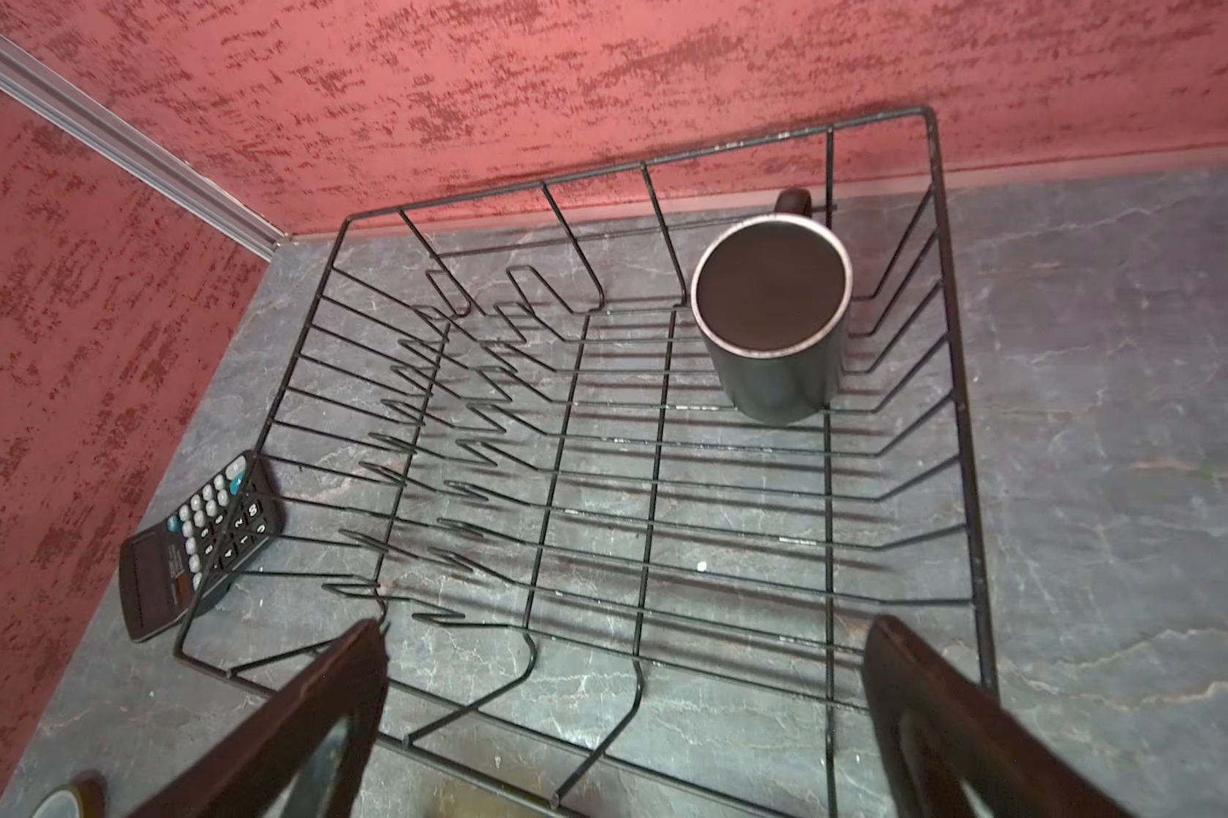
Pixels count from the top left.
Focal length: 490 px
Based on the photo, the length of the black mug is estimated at 5 in.
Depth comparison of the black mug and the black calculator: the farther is the black calculator.
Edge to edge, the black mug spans 3 in.
